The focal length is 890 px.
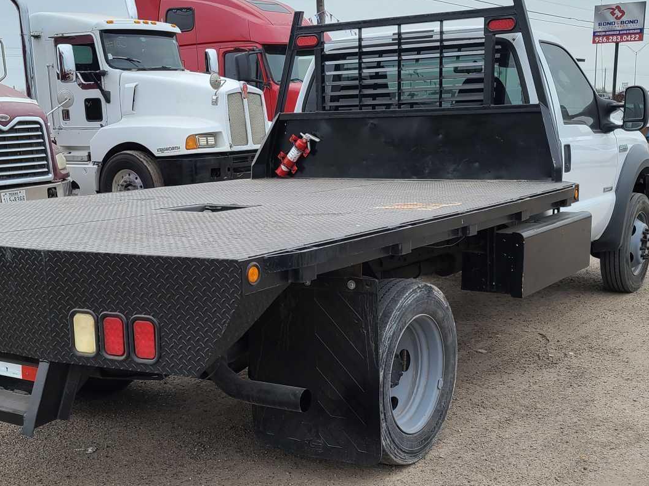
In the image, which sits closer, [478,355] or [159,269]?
[159,269]

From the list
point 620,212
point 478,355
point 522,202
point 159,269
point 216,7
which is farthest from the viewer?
point 216,7

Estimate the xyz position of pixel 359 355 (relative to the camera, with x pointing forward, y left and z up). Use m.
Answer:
(3.57, -0.14, -0.46)

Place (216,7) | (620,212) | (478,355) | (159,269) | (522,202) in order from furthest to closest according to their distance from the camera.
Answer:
1. (216,7)
2. (620,212)
3. (478,355)
4. (522,202)
5. (159,269)

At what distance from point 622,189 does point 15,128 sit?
6.22m

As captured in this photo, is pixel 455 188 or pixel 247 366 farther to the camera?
pixel 455 188

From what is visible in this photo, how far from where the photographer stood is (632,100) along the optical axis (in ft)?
22.9

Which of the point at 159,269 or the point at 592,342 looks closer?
the point at 159,269

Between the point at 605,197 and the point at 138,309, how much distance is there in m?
4.88

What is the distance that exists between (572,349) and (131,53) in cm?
866

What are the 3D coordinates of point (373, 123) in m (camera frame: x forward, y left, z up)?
(6.46, -0.35, 0.85)

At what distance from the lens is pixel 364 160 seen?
6.49 metres

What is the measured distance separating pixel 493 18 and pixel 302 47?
154cm

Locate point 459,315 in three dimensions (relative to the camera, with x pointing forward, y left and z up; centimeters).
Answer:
(683, -103, -56)

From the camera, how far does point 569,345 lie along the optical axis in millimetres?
6054

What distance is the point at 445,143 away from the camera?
6137 millimetres

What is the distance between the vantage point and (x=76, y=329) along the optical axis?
3.06 metres

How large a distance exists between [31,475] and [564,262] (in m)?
3.26

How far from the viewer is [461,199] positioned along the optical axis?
15.3 ft

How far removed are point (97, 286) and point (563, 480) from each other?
7.16 feet

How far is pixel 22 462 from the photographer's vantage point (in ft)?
13.4

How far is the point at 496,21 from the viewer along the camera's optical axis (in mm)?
6075

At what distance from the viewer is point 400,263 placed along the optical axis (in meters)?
4.34
